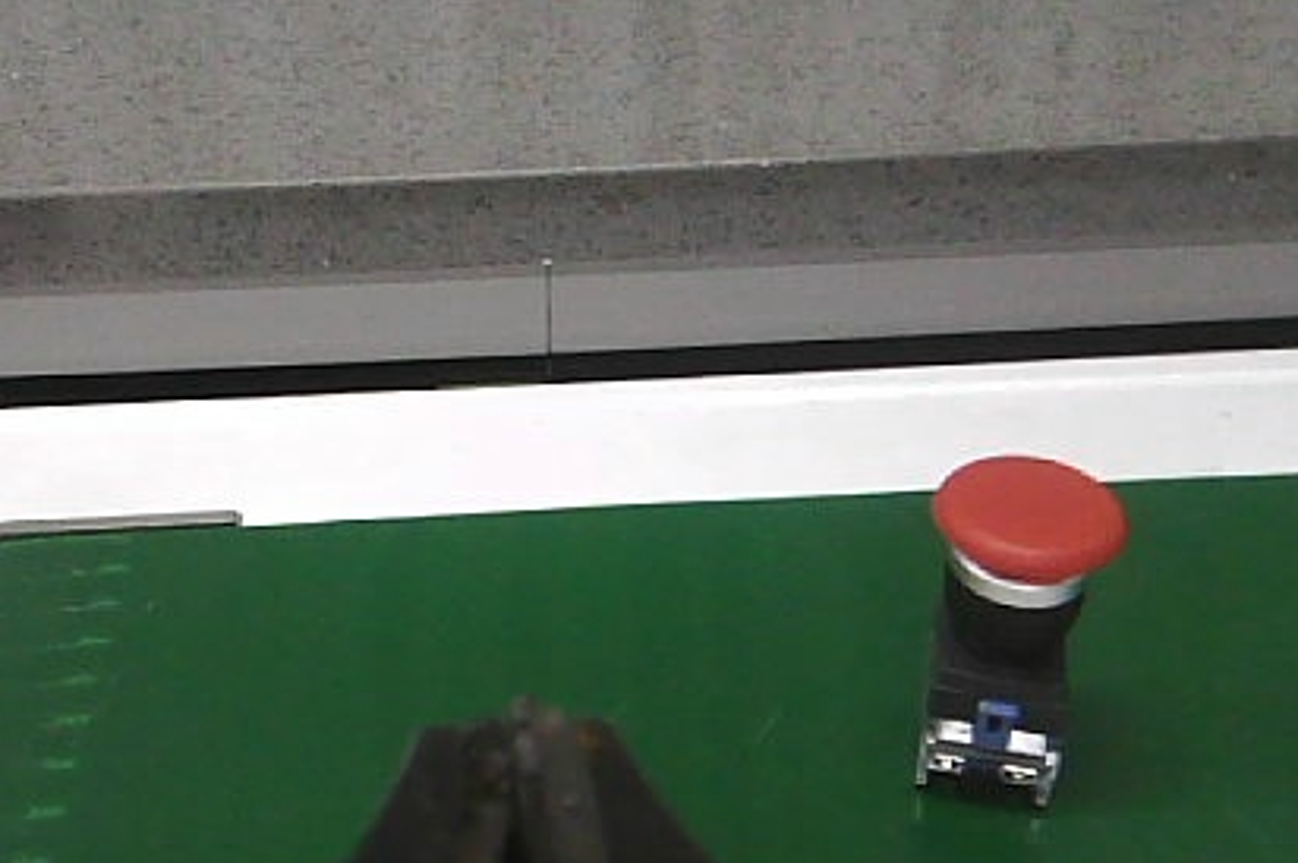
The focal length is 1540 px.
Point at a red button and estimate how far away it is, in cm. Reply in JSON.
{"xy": [1028, 518], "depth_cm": 33.6}
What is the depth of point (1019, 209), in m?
0.578
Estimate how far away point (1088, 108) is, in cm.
58.1
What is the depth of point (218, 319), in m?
0.611
